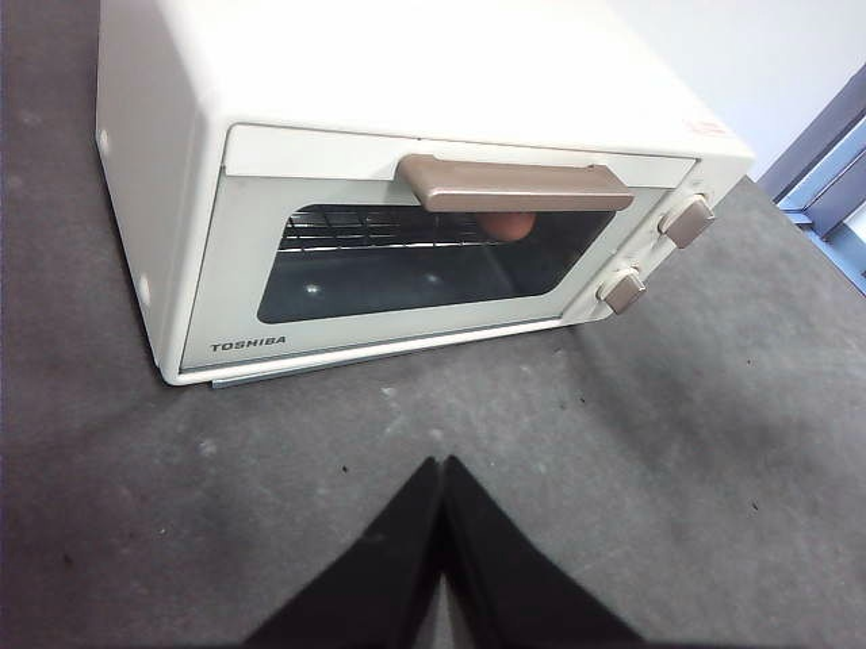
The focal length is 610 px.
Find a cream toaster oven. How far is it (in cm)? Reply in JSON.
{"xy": [349, 181], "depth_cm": 26.7}
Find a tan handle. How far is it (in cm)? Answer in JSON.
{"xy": [447, 185], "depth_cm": 26.1}
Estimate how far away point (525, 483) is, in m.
0.427
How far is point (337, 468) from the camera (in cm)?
37.4
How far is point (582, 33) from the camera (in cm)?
42.3
